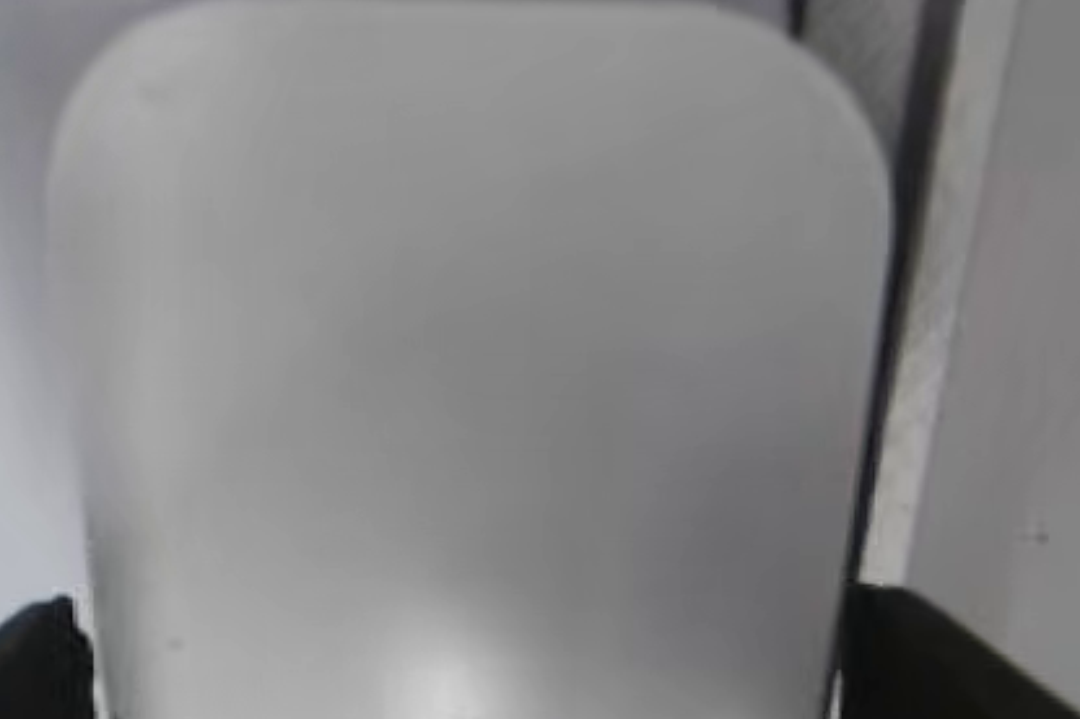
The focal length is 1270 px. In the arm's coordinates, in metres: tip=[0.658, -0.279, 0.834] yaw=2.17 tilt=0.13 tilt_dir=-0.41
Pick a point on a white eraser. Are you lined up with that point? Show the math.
White eraser: at (468, 515)
Going straight down, the gripper lands at: (461, 682)
Error right in the picture ≈ 0.001 m
Error up in the picture ≈ 0.023 m
Picture right, in the arm's axes = (cos(yaw), sin(yaw)) = (cos(2.17), sin(2.17)) = (-0.564, 0.826)
Picture up, in the arm's axes = (-sin(yaw), cos(yaw)) = (-0.826, -0.564)
Move = error right × picture right + error up × picture up = 0.001 × (-0.564, 0.826) + 0.023 × (-0.826, -0.564) = (-0.020, -0.012) m
Target = tip + move = (0.658, -0.279) + (-0.020, -0.012) = (0.638, -0.291) m
Length of the move = √((-0.020)² + (-0.012)²) = 0.023 m
Lined up (within 0.02 m)? 0.023 ≥ 0.02, so no
